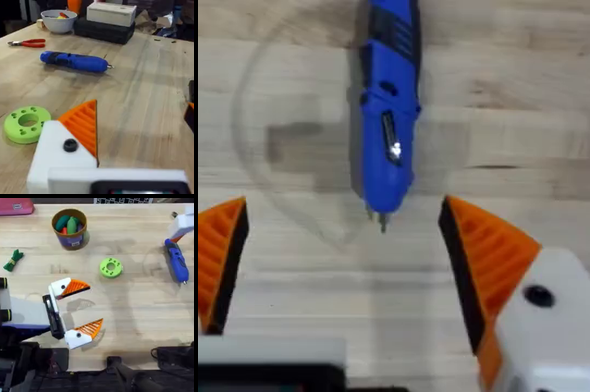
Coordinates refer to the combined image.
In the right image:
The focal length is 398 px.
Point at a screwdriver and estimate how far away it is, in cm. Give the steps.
Position in the image: (387, 103)
Edge pixels: (360, 115), (417, 115)
Size in pixels = 417 - 360 = 57 px
Real size ~ 5.0 cm
Depth = focal length * real size / size in pixels = 398 * 5.0 / 57 = 34.9 cm
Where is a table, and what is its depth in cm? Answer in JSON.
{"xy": [551, 98], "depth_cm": 39.2}
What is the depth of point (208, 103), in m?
0.363
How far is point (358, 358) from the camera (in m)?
0.463
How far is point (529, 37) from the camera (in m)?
0.373
